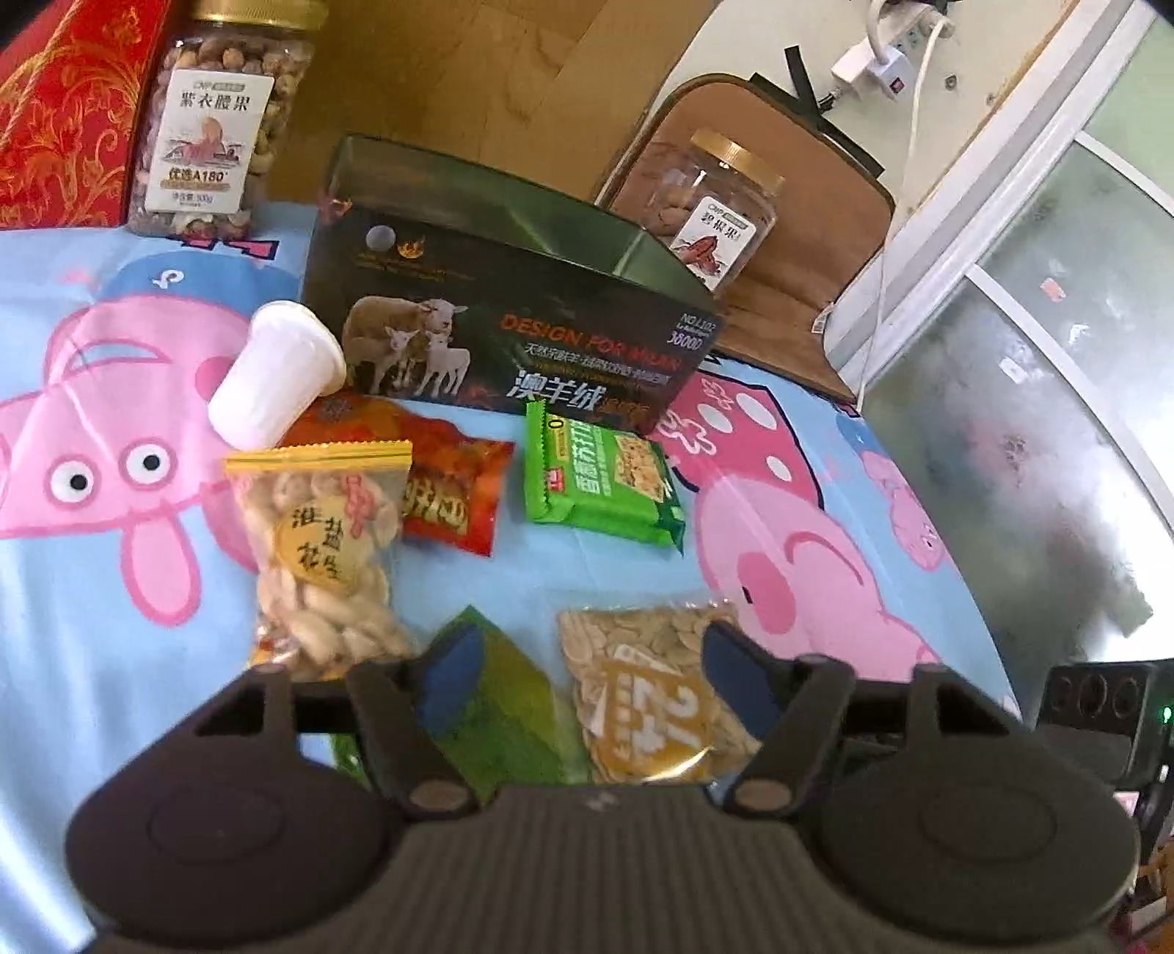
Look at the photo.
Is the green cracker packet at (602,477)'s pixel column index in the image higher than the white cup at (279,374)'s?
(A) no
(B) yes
B
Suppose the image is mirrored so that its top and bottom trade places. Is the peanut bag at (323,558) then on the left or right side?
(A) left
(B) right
A
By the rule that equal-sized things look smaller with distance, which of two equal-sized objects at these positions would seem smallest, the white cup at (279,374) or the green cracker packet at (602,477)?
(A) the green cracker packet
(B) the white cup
A
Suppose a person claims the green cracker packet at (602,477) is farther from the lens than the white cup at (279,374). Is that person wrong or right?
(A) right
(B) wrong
A
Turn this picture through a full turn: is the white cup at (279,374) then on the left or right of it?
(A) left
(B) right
A
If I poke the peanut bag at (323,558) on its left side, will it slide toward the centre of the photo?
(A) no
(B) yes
B
